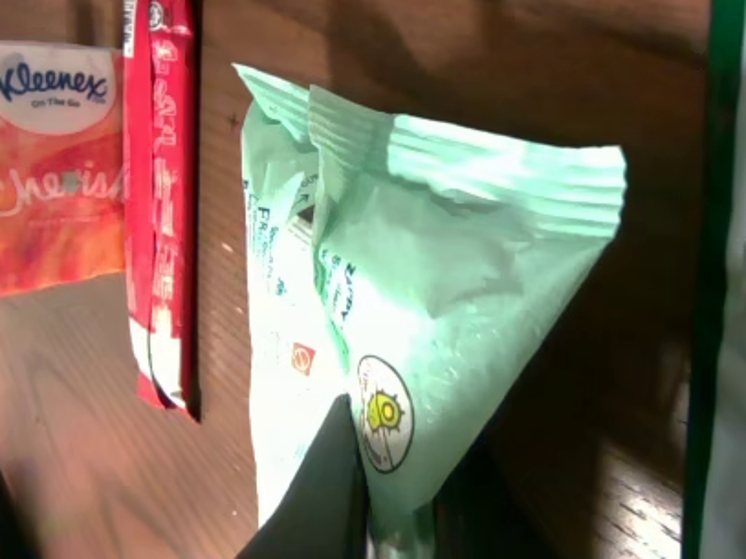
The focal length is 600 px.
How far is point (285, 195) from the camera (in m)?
0.12
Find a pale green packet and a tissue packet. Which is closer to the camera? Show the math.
Pale green packet: at (464, 230), depth ≈ 7.9 cm
Tissue packet: at (28, 92), depth ≈ 16.6 cm
Depths: 7.9 < 16.6
Closer: pale green packet
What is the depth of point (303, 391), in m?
0.12
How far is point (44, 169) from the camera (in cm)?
17.3
